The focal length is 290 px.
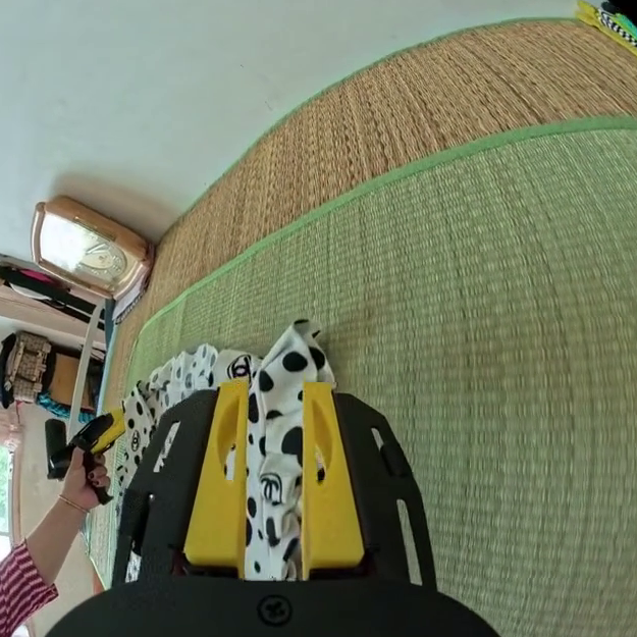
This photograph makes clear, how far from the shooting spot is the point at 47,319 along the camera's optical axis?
1.393 m

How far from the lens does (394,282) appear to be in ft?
0.729

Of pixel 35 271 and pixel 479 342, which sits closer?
pixel 479 342

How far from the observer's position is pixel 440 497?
0.466 ft

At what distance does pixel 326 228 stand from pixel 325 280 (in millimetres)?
61

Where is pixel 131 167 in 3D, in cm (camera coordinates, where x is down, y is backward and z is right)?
(-36.0, -52.1, -38.6)

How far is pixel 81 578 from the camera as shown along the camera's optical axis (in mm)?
1432

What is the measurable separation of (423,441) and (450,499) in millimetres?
40

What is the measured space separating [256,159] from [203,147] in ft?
0.449

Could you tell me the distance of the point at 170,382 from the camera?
15.29 inches

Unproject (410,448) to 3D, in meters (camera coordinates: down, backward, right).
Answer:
(0.080, -0.167, 0.061)

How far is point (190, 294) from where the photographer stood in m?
0.465

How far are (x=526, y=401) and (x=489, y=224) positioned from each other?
12.1 cm

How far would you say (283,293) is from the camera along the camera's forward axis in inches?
11.93

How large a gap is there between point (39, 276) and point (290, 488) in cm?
128.7

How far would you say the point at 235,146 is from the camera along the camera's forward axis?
1.695 ft

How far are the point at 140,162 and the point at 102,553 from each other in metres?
0.996

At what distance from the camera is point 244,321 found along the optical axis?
329mm

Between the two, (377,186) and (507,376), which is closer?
(507,376)

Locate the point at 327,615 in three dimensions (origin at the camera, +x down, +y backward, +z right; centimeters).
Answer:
(5.1, -3.3, 0.4)

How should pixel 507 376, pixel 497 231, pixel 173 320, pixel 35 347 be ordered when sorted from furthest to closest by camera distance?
1. pixel 35 347
2. pixel 173 320
3. pixel 497 231
4. pixel 507 376

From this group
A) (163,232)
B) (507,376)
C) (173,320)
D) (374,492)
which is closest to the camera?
(374,492)
